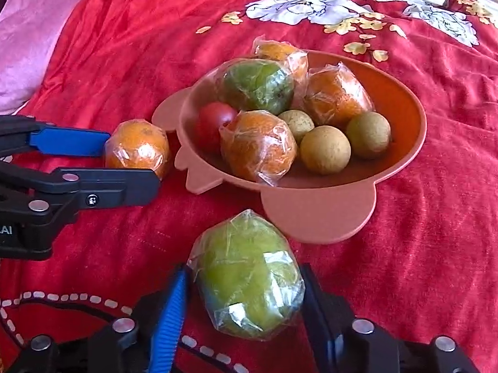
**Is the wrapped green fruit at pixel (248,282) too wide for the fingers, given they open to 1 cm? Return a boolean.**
true

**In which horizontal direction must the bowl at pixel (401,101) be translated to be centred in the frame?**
left

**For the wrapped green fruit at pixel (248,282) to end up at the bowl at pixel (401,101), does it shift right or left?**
right

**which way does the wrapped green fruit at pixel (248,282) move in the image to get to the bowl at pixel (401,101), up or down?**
up

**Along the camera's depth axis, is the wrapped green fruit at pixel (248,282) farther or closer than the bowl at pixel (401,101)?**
closer

